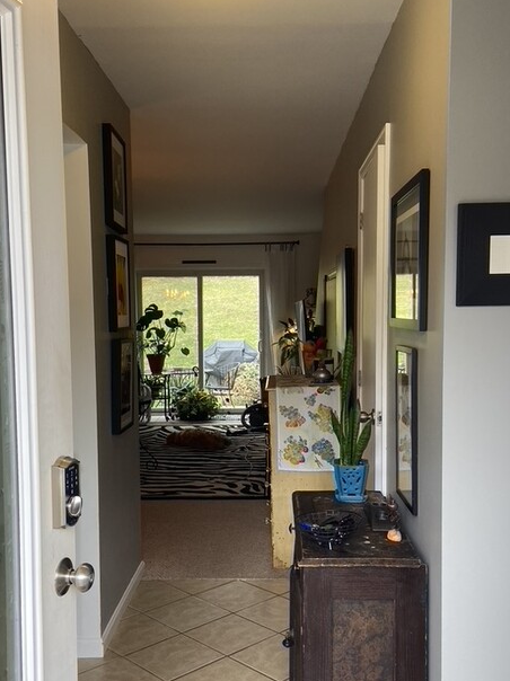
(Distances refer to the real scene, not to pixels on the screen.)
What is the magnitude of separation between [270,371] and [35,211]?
8.18 metres

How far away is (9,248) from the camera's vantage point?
1.19 meters

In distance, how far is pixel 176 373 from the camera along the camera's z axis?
9.60 meters

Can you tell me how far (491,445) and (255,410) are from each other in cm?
685

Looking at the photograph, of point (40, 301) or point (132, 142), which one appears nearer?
point (40, 301)

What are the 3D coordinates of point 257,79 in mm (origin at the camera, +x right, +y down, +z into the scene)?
(13, -1139, 3168)

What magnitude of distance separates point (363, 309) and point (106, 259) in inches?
49.6

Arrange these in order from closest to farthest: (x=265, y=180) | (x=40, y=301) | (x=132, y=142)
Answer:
(x=40, y=301)
(x=132, y=142)
(x=265, y=180)

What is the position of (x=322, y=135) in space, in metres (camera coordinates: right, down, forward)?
(0.39, -1.19, 4.18)

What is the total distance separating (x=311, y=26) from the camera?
263 centimetres

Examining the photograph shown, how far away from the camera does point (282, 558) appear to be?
3.82 metres

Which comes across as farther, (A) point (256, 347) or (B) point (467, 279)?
(A) point (256, 347)

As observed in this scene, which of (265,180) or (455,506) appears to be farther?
(265,180)

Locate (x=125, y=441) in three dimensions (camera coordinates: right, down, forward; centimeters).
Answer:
(-62, 48, 337)

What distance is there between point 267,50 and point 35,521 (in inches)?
87.3

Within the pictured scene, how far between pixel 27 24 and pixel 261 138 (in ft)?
10.1

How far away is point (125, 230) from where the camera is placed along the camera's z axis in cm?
346

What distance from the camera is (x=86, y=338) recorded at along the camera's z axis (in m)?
2.77

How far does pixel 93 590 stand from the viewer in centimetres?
282

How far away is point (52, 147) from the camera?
1.33 meters

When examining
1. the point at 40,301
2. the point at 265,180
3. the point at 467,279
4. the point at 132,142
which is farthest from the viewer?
the point at 265,180

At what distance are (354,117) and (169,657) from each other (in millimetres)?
2764

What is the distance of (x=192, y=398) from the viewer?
918 centimetres
